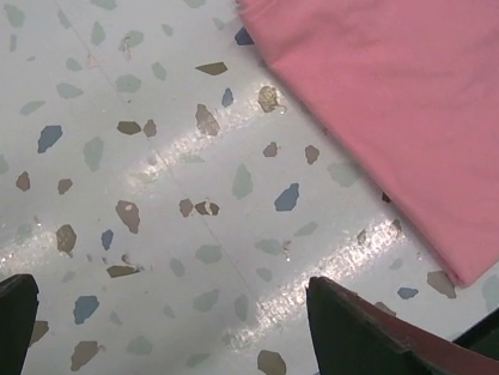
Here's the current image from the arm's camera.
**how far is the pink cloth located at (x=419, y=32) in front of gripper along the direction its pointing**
Something like 0.17 meters.

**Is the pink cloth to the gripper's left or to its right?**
Going by the photo, right.

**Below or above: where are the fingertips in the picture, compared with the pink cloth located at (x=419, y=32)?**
The fingertips appear below the pink cloth located at (x=419, y=32) in the picture.

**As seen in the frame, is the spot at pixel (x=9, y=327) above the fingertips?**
No.

